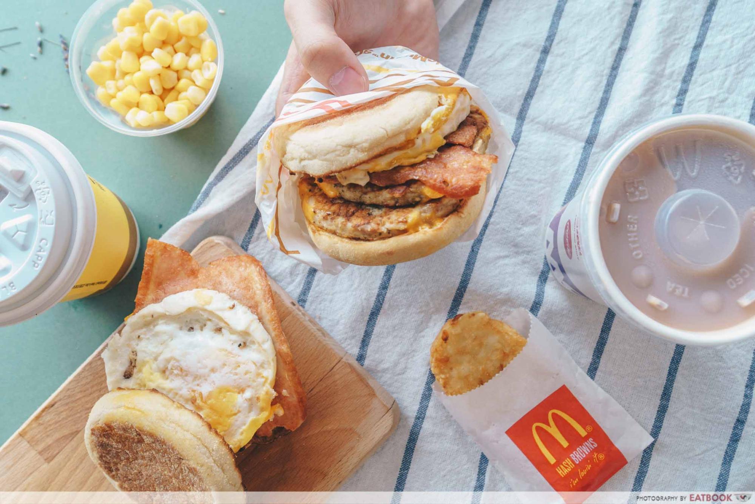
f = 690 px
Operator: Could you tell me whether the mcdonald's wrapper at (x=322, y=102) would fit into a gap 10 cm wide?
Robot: no
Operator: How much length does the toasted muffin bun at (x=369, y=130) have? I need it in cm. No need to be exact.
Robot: 9
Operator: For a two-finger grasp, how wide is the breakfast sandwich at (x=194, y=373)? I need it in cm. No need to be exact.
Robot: 12
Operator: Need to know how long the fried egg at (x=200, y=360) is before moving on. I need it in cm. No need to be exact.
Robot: 9
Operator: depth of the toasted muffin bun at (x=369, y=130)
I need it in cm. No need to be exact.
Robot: 32
